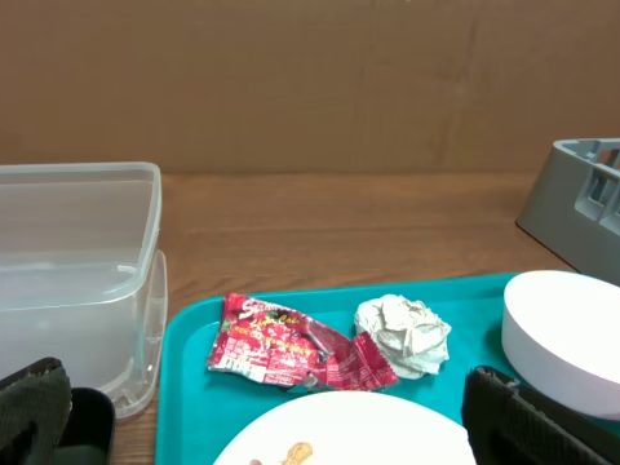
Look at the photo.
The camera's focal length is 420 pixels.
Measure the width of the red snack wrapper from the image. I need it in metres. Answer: Side to side, the width of the red snack wrapper is about 0.049 m.
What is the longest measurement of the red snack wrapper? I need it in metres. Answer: The maximum extent of the red snack wrapper is roughly 0.126 m.
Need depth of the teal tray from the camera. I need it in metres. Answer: The distance between the lens and the teal tray is 0.282 m.
